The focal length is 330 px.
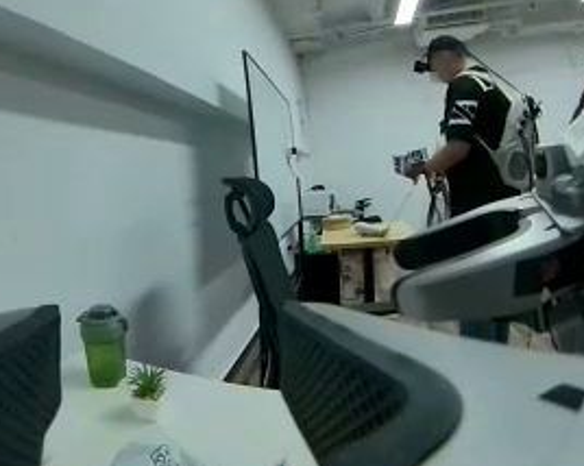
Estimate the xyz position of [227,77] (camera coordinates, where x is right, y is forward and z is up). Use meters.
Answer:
(-0.284, 1.478, 0.761)

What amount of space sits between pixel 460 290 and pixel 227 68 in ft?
5.208

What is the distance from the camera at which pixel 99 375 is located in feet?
1.794

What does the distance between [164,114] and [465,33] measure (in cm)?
476.8

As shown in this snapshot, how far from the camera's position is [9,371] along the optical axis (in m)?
0.057

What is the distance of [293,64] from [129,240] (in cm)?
382.0

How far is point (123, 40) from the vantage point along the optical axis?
0.656 metres

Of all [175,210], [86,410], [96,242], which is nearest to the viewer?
[86,410]

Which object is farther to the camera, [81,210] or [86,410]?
[81,210]

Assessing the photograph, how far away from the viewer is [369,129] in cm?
477.5

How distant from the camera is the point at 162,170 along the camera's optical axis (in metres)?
1.149

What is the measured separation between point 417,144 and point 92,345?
4.984 metres

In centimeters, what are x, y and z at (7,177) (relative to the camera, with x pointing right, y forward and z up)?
(-58.1, 50.7, 8.8)

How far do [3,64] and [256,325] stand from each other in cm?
230.2

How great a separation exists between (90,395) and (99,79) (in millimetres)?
817

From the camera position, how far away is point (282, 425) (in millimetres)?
523

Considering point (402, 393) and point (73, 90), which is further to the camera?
point (73, 90)

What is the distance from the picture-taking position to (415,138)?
4.770 metres

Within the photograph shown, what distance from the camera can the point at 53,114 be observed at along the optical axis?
611 millimetres

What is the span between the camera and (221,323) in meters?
1.780

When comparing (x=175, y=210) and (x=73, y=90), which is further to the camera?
(x=175, y=210)

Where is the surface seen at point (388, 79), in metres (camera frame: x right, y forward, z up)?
(1.532, 4.653, 2.144)

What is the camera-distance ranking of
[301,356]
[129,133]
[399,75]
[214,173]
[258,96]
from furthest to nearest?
[399,75], [214,173], [258,96], [129,133], [301,356]
